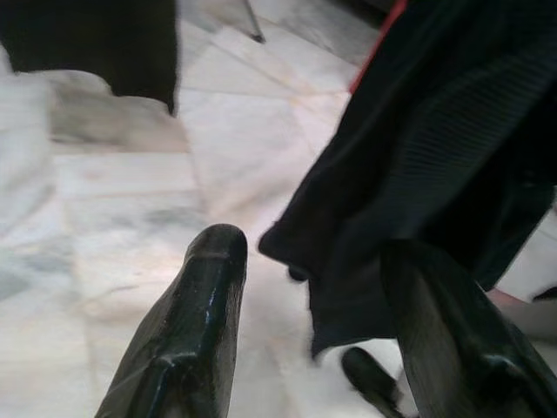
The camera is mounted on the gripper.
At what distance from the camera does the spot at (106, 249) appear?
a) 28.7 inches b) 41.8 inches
a

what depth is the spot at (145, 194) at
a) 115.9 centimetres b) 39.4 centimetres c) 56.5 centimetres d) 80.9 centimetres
d

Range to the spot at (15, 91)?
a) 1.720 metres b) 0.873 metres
b

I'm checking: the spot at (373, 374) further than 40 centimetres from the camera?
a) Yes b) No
a

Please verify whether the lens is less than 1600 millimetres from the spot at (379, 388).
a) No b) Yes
b

